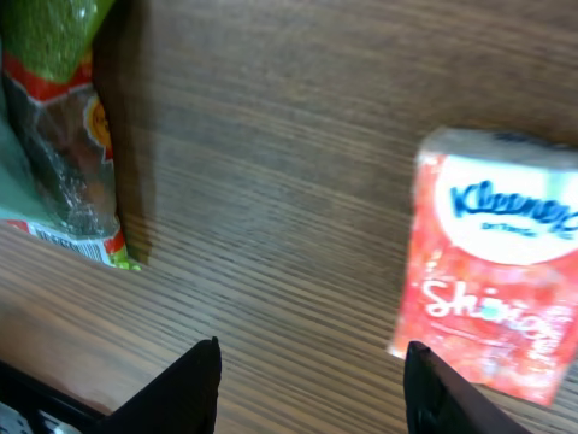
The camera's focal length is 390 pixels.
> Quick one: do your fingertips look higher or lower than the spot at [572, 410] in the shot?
higher
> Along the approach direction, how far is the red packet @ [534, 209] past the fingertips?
12 mm
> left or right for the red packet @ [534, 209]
right
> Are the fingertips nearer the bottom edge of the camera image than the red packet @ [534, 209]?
yes
